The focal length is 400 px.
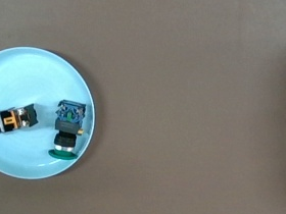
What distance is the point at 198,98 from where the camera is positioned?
1.816 ft

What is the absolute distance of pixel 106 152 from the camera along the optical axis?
1.877ft

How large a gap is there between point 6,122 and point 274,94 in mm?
368

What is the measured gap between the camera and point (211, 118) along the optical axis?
0.558 metres

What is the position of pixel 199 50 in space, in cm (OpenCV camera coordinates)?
(7.8, -7.8, 54.3)

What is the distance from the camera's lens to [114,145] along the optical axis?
1.870 feet

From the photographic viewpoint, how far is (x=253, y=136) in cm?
55.9

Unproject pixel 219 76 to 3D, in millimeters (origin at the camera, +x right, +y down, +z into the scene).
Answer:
(106, -42, 547)

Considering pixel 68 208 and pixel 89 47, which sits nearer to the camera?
pixel 89 47

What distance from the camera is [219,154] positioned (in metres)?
0.565

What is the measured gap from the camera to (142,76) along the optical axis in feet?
1.811

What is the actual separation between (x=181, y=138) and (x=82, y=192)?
0.542ft

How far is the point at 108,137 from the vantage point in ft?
1.865

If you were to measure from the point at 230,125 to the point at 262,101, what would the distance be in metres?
0.055

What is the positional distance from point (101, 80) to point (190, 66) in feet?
0.409

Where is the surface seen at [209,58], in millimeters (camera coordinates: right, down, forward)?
(93, -67, 544)

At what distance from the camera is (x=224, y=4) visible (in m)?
0.531

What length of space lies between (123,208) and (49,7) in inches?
11.99

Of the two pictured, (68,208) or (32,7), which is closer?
(32,7)

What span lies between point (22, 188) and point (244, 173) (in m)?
0.326

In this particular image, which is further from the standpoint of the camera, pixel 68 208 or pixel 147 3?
pixel 68 208
